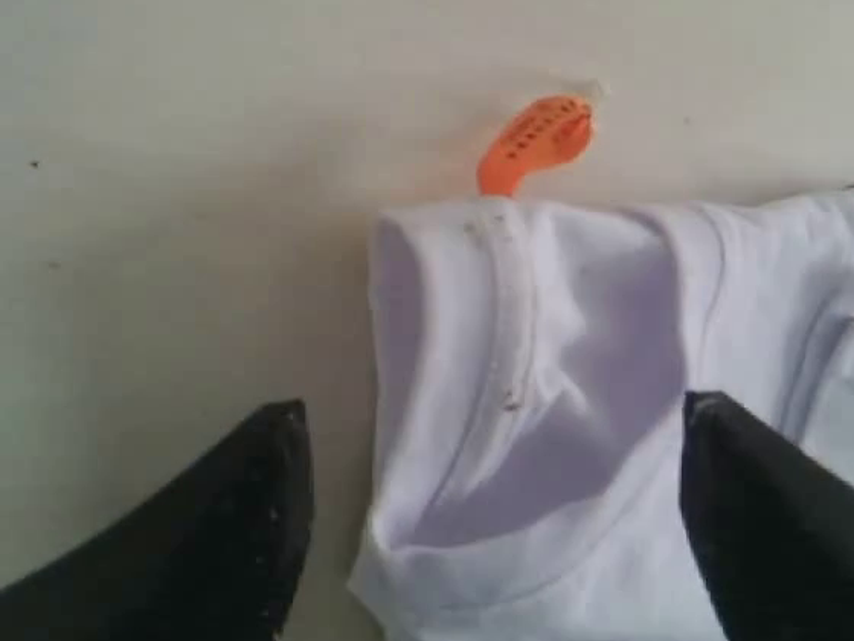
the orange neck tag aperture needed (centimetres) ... 1.6
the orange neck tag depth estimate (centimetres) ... 18.3
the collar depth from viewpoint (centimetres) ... 14.8
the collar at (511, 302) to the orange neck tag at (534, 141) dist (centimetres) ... 5.1
